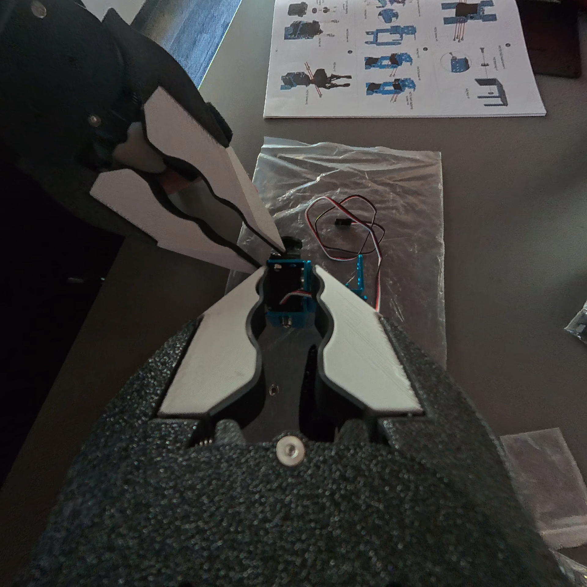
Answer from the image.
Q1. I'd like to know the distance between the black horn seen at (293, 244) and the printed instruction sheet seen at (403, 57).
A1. approx. 29.3 cm

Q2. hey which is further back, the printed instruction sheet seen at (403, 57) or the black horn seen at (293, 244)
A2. the printed instruction sheet

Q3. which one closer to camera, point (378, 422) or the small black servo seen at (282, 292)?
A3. point (378, 422)

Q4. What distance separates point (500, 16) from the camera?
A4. approx. 28.8 cm

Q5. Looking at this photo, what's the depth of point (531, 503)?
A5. approx. 15.2 cm

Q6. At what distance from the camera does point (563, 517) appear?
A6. approx. 14.9 cm

